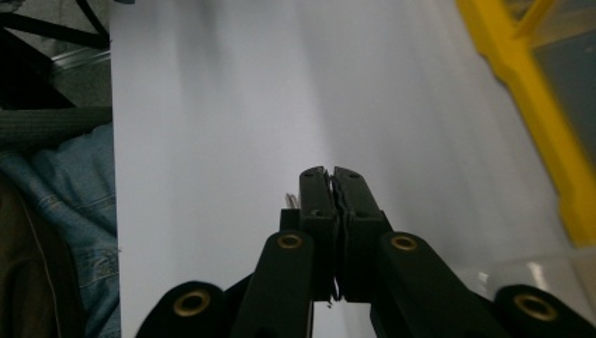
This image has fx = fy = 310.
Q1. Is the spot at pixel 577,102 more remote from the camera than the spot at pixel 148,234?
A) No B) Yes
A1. A) No

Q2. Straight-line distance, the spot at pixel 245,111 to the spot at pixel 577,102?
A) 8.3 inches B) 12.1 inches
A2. A) 8.3 inches

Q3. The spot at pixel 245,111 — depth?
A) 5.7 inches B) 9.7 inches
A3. B) 9.7 inches

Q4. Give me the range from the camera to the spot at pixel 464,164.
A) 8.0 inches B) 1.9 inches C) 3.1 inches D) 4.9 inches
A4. A) 8.0 inches

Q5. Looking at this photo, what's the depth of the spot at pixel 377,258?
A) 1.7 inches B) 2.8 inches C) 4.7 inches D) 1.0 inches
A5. B) 2.8 inches

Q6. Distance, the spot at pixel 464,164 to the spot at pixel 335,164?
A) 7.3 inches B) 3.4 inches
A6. B) 3.4 inches

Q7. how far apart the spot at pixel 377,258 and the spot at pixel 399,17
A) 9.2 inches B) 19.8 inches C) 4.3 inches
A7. A) 9.2 inches

